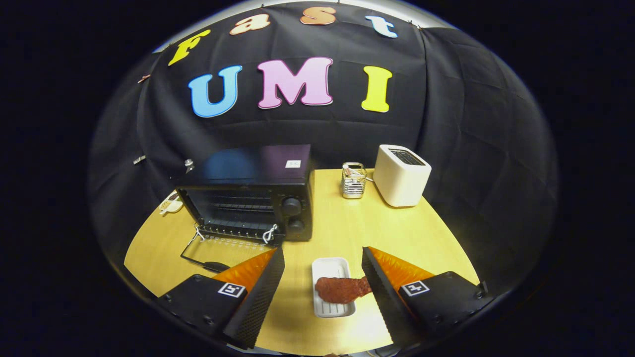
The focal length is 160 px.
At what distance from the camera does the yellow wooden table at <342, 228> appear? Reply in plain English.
Somewhere near 0.424 m.
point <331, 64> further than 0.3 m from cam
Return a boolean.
true
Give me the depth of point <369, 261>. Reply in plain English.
0.114 m, roughly.
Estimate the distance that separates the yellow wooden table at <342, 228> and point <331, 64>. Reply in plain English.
About 0.801 m apart.
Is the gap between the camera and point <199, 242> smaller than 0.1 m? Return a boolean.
false
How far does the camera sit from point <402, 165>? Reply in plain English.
I'd estimate 0.408 m.
